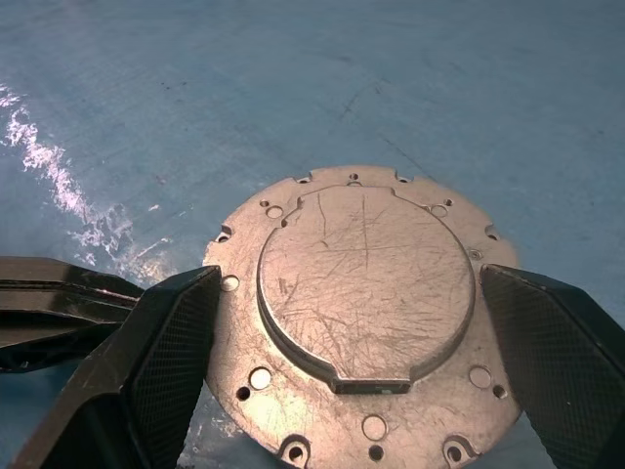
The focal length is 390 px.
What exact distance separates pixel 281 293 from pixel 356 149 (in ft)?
0.41

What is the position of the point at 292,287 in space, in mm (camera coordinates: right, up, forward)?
(-4, -13, 95)

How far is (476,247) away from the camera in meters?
0.11

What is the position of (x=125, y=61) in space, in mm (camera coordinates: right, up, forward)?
(-131, 124, 273)

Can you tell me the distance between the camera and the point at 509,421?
0.08 metres

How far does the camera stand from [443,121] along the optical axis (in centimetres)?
21.3

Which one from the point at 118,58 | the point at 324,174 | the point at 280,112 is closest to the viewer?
the point at 324,174

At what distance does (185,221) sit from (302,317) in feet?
0.35

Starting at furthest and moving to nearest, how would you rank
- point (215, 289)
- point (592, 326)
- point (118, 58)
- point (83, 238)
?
1. point (118, 58)
2. point (83, 238)
3. point (215, 289)
4. point (592, 326)

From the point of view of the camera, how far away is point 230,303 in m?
0.10

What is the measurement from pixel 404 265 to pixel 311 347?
3.3 cm

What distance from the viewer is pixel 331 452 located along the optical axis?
76 millimetres

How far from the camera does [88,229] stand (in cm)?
17.8

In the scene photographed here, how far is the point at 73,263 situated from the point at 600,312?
18.4cm

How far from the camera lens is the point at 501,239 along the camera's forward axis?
0.354 feet

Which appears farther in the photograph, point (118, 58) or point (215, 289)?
point (118, 58)

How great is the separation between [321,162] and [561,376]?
0.481 feet

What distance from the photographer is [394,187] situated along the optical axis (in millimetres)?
121

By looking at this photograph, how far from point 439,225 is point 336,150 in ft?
0.35

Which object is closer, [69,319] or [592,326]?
[592,326]

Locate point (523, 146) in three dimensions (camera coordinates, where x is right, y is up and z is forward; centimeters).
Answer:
(11.0, 4.6, 19.7)

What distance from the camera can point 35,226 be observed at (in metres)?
0.18

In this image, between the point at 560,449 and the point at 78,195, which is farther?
the point at 78,195
